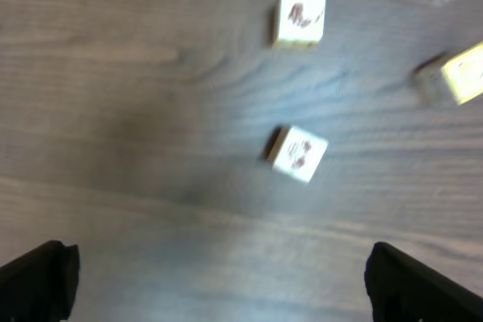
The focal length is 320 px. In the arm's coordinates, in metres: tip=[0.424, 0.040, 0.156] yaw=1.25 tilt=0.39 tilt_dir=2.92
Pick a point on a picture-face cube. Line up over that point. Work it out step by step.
Picture-face cube: pixel (465, 74)
Spot straight below the gripper: (217, 176)
Error right in the picture ≈ 0.168 m
Error up in the picture ≈ 0.077 m
Picture right, in the arm's axes = (cos(yaw), sin(yaw)) = (cos(1.25), sin(1.25)) = (0.315, 0.949)
Picture up, in the arm's axes = (-sin(yaw), cos(yaw)) = (-0.949, 0.315)
Move = error right × picture right + error up × picture up = 0.168 × (0.315, 0.949) + 0.077 × (-0.949, 0.315) = (-0.020, 0.184) m
Target = tip + move = (0.424, 0.040) + (-0.020, 0.184) = (0.404, 0.224) m
Length of the move = √((-0.020)² + 0.184²) = 0.185 m
Lined up before moving (within 0.02 m)? 0.185 ≥ 0.02, so no
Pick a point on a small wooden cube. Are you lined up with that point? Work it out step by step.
Small wooden cube: pixel (299, 147)
Spot straight below the gripper: (217, 176)
Error right in the picture ≈ 0.058 m
Error up in the picture ≈ 0.026 m
Picture right, in the arm's axes = (cos(yaw), sin(yaw)) = (cos(1.25), sin(1.25)) = (0.315, 0.949)
Picture up, in the arm's axes = (-sin(yaw), cos(yaw)) = (-0.949, 0.315)
Move = error right × picture right + error up × picture up = 0.058 × (0.315, 0.949) + 0.026 × (-0.949, 0.315) = (-0.006, 0.063) m
Target = tip + move = (0.424, 0.040) + (-0.006, 0.063) = (0.418, 0.103) m
Length of the move = √((-0.006)² + 0.063²) = 0.063 m
Lined up (within 0.02 m)? 0.063 ≥ 0.02, so no
